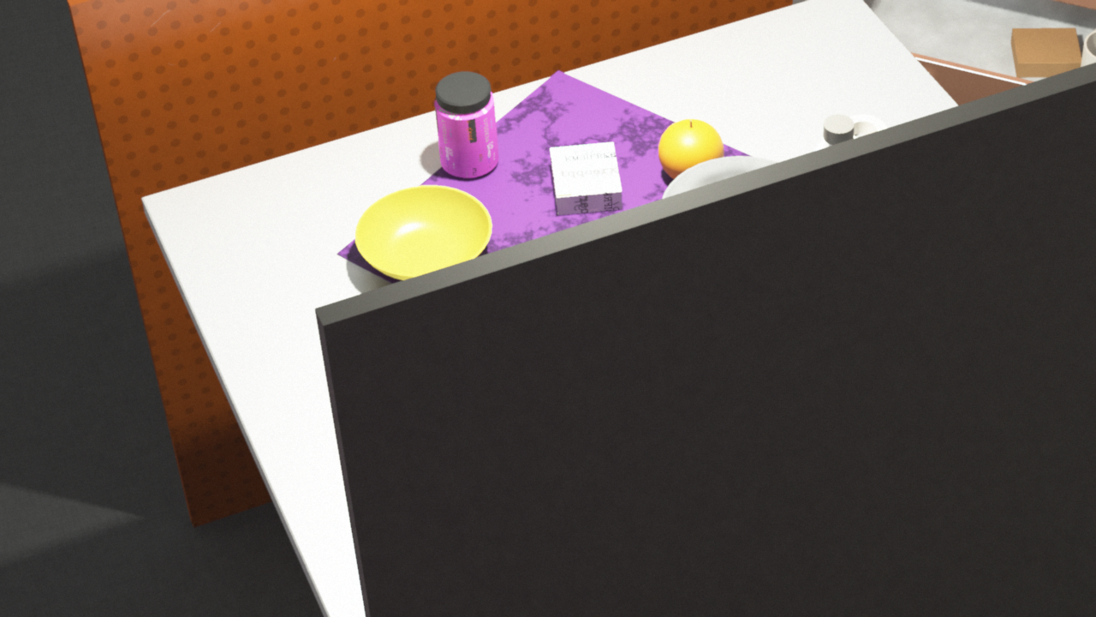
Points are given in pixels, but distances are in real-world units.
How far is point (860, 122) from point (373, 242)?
596 mm

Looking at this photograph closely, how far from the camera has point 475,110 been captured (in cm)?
256.5

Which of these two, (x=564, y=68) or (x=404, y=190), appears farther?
(x=564, y=68)

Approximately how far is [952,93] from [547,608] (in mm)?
1591

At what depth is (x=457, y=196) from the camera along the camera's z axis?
2560 millimetres

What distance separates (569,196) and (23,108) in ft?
5.84

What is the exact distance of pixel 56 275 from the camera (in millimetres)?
3705

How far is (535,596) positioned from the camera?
189.4 cm

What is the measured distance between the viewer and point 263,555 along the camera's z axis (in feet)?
10.64

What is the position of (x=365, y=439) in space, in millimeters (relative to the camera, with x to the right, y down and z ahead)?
(-138, 98, 1689)

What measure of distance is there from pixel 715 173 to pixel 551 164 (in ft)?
0.64

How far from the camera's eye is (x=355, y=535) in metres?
1.76

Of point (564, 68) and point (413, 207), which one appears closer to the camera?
point (413, 207)

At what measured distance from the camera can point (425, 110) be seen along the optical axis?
296.0 cm

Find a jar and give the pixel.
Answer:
(466, 124)

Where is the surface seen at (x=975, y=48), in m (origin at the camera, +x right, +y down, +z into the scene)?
(0.656, -0.399, 3.439)

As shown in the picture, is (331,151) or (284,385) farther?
(331,151)

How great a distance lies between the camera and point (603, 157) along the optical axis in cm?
260.6

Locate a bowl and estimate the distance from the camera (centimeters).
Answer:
[422,230], 256.4 centimeters
